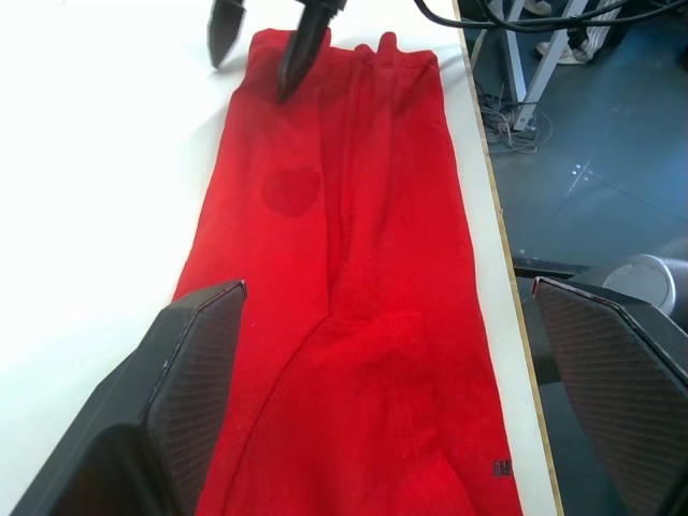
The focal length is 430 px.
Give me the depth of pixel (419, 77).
33.2 centimetres
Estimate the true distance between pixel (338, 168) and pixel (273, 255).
7.8 centimetres
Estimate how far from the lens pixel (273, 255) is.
22.9 centimetres
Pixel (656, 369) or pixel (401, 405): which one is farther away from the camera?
pixel (401, 405)
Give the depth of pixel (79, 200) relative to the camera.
26.1 centimetres
